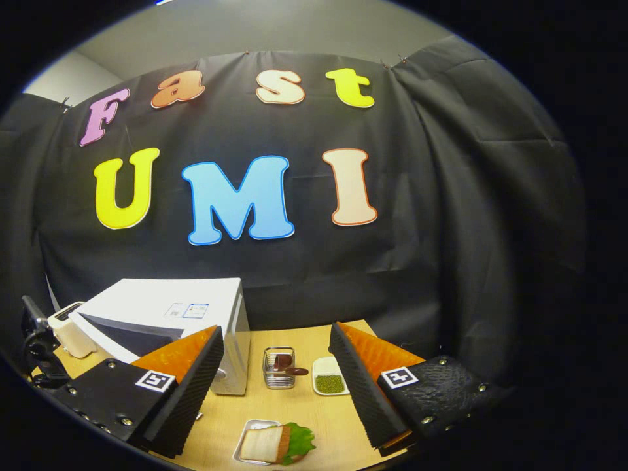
Prompt: the spot at pixel (x=326, y=250) further than 10 inches from cam
Yes or no?
Response: Yes.

Prompt: Which is closest to the camera between the spot at pixel (x=146, y=366) and the spot at pixel (x=449, y=235)? Reply in plain English.
Response: the spot at pixel (x=146, y=366)

Prompt: What's the depth to the spot at pixel (x=362, y=155) (inches)? Round it. Reply in plain English.
Response: 27 inches or so.

